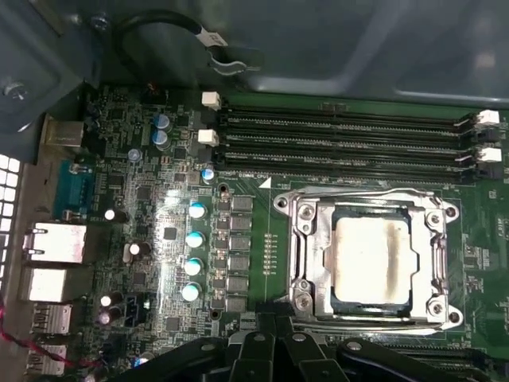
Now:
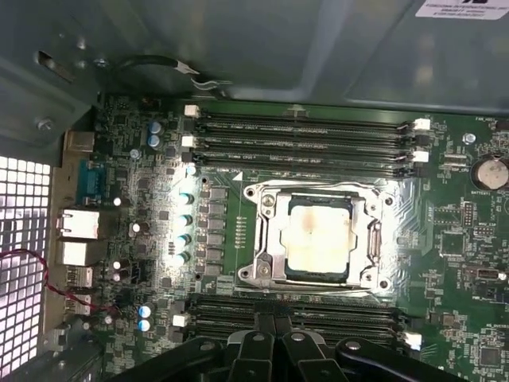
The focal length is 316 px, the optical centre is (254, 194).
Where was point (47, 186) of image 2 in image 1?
[13, 188]
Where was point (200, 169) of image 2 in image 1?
[217, 175]
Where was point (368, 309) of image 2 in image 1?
[438, 351]
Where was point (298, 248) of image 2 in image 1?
[346, 273]
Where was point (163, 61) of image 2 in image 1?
[182, 21]
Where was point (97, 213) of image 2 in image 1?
[82, 227]
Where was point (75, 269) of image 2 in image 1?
[46, 308]
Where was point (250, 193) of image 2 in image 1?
[282, 204]
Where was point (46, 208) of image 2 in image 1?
[10, 218]
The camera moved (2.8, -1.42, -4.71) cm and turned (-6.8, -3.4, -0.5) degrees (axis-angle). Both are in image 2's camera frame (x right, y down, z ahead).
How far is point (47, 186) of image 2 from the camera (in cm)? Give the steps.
In image 1: (13, 188)
Lens distortion: small
Corrected for the turn = (13, 188) rotated by (6.8, 3.4, 0.5) degrees = (40, 149)
Disparity in y = 149 − 186 = -37 px
Pixels from centre = 149 − 194 = -45 px
Depth = (focal length × move down − pixels from centre × move ahead) ÷ disparity = (316 × (-1.42) − (-45) × (-4.71)) ÷ (-37) = (-448.72 − 211.95) ÷ (-37) = -660.67 ÷ (-37) = 17.9 cm
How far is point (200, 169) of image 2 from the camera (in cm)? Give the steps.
In image 1: (217, 175)
Lens distortion: small
Corrected for the turn = (217, 175) rotated by (6.8, 3.4, 0.5) degrees = (236, 137)
Disparity in x = 236 − 200 = 36 px
Pixels from centre = 236 − 254 = -18 px
Depth = (focal length × move right − pixels from centre × move ahead) ÷ disparity = (316 × 2.8 − (-18) × (-4.71)) ÷ 36 = (884.8 − 84.78) ÷ 36 = 800.02 ÷ 36 = 22.2 cm
